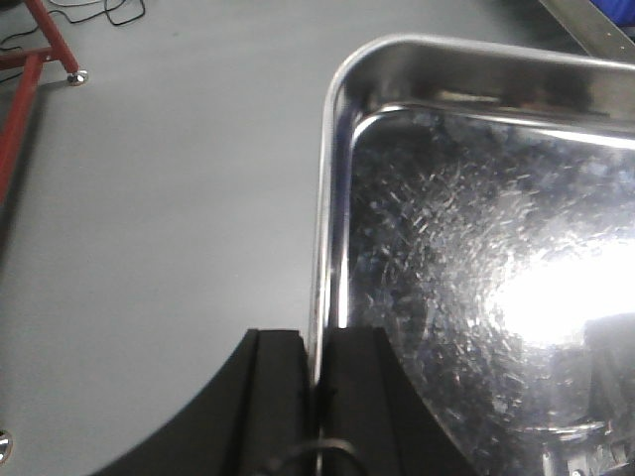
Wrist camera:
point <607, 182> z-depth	0.201m
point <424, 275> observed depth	0.153m
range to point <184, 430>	0.080m
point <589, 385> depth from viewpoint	0.171m
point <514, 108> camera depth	0.196m
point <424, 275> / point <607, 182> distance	0.103m
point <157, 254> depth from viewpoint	1.429m
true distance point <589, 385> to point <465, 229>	0.072m
